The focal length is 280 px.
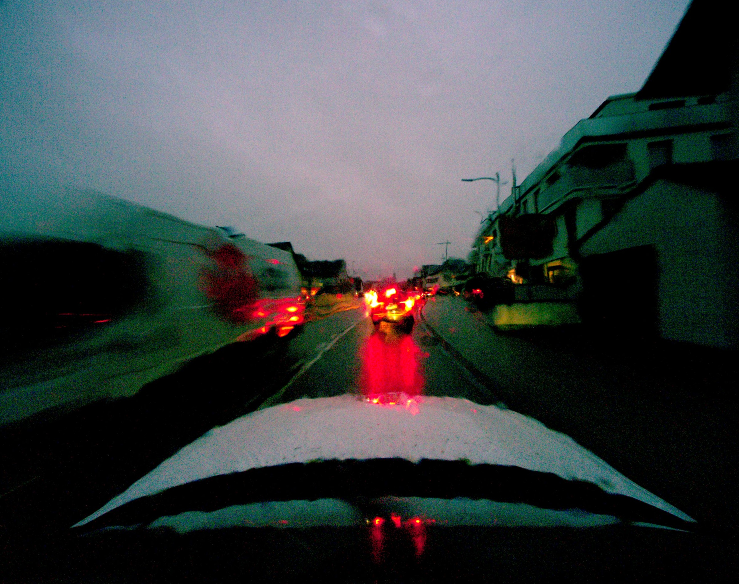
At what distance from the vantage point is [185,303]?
3288mm

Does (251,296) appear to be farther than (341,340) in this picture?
No

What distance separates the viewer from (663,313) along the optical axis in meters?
6.42

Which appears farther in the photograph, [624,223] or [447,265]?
[447,265]

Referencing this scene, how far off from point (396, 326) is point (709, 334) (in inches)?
325

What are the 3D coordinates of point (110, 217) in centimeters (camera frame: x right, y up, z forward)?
(-292, 79, 305)

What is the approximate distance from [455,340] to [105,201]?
8.05 m

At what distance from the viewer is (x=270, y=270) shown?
582 centimetres

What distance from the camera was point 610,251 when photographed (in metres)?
7.86

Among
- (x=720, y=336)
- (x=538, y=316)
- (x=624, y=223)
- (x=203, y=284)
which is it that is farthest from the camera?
(x=538, y=316)

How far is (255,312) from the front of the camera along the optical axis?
16.2 ft

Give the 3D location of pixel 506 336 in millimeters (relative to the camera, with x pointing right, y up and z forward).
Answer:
(3875, -1340, 8141)

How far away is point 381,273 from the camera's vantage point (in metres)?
11.2

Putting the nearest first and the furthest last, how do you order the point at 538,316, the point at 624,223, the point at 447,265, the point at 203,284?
the point at 203,284, the point at 624,223, the point at 538,316, the point at 447,265

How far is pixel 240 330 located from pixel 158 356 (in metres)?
1.56

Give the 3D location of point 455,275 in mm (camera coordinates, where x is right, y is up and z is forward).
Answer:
(12230, 2230, 41690)

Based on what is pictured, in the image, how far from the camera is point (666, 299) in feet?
20.8

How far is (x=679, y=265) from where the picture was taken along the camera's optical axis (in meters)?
6.02

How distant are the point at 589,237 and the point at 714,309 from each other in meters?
3.77

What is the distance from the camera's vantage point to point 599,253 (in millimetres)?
8343

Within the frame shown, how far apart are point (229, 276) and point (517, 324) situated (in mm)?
8795

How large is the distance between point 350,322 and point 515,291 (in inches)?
416

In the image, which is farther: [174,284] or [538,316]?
[538,316]
